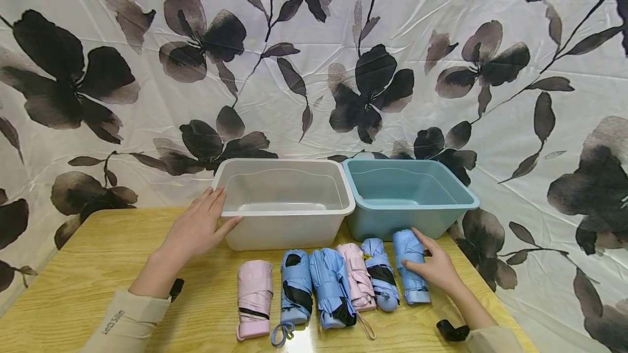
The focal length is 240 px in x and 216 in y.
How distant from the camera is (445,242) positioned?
27.06 inches

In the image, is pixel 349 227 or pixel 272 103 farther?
pixel 349 227

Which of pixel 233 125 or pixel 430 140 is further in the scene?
pixel 430 140

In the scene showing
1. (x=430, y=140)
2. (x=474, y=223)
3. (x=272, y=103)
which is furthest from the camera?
(x=430, y=140)

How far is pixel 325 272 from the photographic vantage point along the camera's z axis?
0.502m

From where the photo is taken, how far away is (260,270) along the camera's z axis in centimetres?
51.4

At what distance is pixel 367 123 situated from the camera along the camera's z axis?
0.638m

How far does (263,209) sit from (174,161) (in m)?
0.276

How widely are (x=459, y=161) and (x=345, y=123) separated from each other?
1.119ft

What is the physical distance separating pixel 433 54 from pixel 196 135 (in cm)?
59.7

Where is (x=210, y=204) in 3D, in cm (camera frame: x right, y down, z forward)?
(-22.0, 6.3, 47.0)

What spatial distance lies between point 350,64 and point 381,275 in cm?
53.2

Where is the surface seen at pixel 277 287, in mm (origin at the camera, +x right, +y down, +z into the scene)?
(-98, 274, 523)

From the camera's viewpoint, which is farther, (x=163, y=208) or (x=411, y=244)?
(x=163, y=208)

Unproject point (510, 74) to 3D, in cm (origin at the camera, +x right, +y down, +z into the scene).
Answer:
(40.1, -23.9, 51.0)

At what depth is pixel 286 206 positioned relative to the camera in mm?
728

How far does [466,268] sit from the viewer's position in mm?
625

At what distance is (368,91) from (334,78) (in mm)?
93

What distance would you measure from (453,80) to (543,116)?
20.9 centimetres

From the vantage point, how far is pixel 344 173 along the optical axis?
62.5cm

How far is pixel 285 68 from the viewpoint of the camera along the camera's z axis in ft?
1.690

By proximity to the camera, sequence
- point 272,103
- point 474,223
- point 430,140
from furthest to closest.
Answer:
point 430,140 → point 474,223 → point 272,103

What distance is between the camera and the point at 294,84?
1.765 feet
